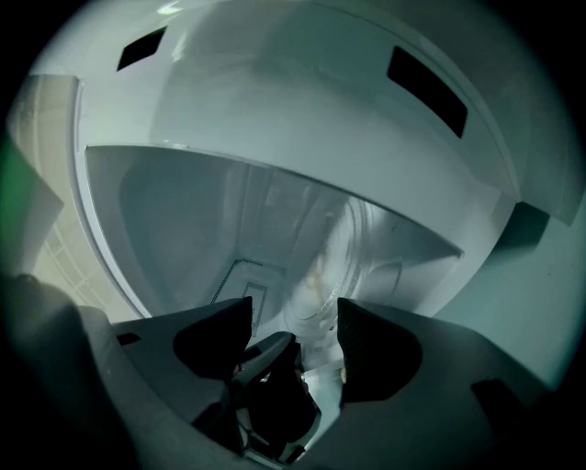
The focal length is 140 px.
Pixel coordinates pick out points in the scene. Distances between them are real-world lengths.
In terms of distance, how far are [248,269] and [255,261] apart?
31 millimetres

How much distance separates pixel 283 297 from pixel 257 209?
0.215 m

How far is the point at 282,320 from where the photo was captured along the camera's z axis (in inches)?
10.41

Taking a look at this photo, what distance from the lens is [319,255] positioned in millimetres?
216

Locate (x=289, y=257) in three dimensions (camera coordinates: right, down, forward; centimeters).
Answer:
(-0.9, 6.3, 37.4)

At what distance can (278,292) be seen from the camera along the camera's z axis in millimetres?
335

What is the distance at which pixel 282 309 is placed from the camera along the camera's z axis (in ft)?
0.939

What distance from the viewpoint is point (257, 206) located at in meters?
0.305

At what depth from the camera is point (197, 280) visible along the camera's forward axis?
0.729 ft

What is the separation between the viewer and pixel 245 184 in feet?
0.891

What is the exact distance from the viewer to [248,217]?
0.317m

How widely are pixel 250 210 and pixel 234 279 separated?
0.172 m

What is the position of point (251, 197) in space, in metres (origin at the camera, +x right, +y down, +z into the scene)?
(-0.092, -0.083, 0.292)

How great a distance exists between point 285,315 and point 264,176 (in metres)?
0.293

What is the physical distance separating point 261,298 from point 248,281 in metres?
0.055

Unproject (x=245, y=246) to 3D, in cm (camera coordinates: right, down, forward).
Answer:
(-12.6, 2.9, 35.7)

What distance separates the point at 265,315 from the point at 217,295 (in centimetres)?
11.5

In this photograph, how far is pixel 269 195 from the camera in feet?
0.958

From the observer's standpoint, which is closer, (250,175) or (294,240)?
(250,175)
